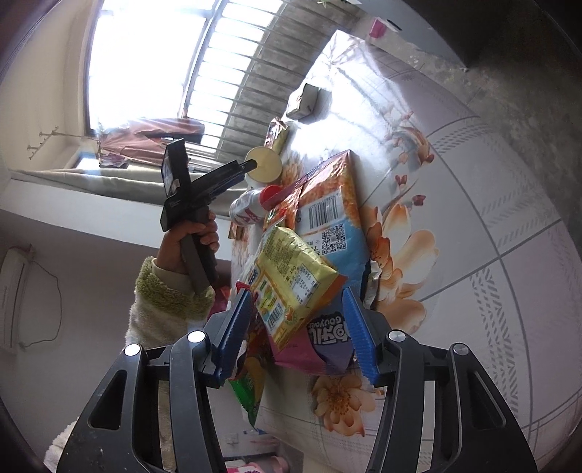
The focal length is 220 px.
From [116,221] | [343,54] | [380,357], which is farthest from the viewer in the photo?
[116,221]

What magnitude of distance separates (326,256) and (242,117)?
6.964 feet

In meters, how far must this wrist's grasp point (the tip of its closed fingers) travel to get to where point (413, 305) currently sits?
0.08

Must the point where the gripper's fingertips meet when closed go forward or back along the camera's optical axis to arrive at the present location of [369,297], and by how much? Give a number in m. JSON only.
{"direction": "forward", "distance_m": 0.035}

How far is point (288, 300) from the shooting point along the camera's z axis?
18.2 cm

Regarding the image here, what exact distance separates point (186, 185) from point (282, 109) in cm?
196.6

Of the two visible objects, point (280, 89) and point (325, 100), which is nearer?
point (325, 100)

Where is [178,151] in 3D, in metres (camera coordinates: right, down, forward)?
(-0.166, -0.123, 0.264)

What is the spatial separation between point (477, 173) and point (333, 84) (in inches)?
11.02

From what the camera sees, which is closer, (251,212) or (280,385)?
(280,385)

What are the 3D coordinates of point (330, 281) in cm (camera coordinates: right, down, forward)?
(2.5, 3.1, 16.3)

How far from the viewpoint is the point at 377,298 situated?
0.535 ft

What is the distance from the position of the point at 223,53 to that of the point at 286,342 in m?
2.04

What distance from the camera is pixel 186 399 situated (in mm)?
44

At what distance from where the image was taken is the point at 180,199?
258 millimetres

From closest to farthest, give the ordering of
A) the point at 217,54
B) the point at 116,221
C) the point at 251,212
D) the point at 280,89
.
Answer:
the point at 251,212 → the point at 116,221 → the point at 217,54 → the point at 280,89

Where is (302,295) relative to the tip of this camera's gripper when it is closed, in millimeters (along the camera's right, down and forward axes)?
(3, 7, 43)

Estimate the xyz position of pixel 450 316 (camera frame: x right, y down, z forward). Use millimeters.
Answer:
(90, 45, 104)

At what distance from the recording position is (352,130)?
226 millimetres

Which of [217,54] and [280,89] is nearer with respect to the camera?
[217,54]

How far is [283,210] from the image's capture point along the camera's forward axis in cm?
25.6

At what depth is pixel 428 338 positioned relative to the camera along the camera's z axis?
114mm

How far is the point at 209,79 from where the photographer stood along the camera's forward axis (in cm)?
146.2

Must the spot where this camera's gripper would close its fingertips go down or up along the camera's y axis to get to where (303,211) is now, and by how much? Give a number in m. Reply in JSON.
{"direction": "up", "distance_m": 0.065}

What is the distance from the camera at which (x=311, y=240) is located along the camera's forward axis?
207 millimetres

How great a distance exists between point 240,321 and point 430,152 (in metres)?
0.16

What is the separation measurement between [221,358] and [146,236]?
1.24m
